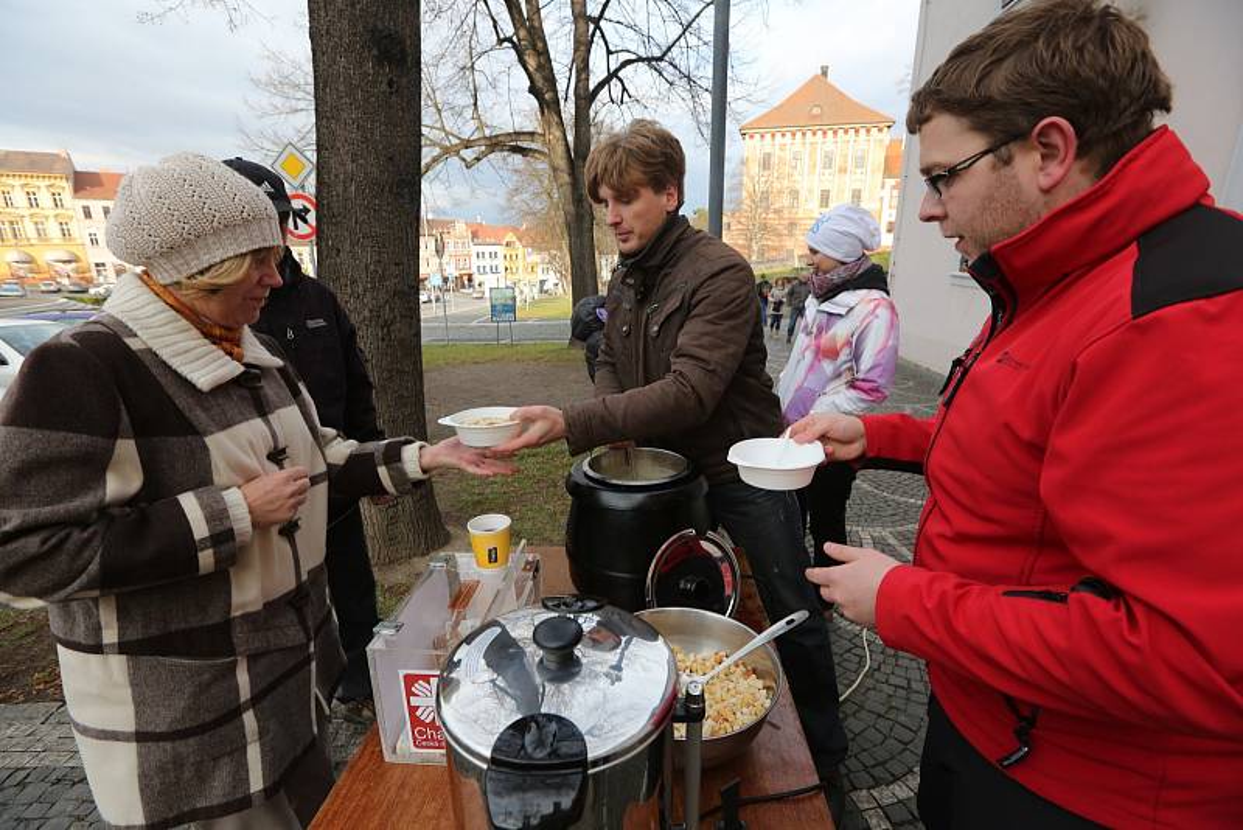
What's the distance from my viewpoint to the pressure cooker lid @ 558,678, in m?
0.730 metres

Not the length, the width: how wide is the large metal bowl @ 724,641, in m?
0.238 metres

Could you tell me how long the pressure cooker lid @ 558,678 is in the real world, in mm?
256 millimetres

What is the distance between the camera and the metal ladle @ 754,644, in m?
0.892 metres

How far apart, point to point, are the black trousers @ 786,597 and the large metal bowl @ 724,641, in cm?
43.6 centimetres

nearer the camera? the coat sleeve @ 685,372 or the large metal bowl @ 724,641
the large metal bowl

